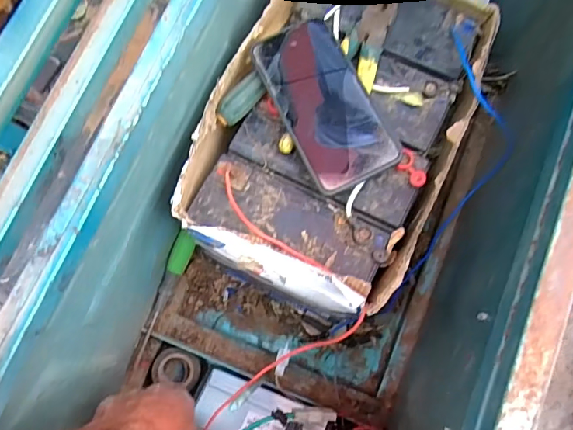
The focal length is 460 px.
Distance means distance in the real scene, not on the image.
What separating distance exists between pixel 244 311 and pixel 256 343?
4.2cm

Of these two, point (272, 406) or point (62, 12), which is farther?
point (272, 406)

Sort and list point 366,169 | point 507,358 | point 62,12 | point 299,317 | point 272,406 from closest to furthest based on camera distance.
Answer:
point 507,358, point 62,12, point 366,169, point 272,406, point 299,317

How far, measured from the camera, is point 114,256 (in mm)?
401

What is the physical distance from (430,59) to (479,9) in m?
0.065

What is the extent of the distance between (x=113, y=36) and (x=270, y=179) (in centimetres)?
17.8

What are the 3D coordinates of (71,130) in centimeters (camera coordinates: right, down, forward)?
(-13.5, -5.3, 29.2)

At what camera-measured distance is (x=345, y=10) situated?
17.72 inches

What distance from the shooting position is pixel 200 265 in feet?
1.835

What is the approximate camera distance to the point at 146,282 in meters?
0.490

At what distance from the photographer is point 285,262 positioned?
14.67 inches

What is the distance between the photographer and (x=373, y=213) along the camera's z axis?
40.6cm

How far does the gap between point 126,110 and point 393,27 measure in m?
0.272

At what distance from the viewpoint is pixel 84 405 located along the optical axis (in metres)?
0.457

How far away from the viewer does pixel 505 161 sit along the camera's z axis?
0.456m

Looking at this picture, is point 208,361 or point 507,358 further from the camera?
point 208,361

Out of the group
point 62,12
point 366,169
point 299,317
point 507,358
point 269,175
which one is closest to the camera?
point 507,358

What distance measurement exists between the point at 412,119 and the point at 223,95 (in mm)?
174

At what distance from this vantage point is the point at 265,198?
0.418 m

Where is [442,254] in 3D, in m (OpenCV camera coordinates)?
(0.183, 0.047, 0.544)

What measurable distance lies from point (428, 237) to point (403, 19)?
0.261m

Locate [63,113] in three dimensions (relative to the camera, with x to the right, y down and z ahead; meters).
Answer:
(-0.137, -0.062, 0.284)

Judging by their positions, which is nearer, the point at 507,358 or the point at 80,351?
the point at 507,358
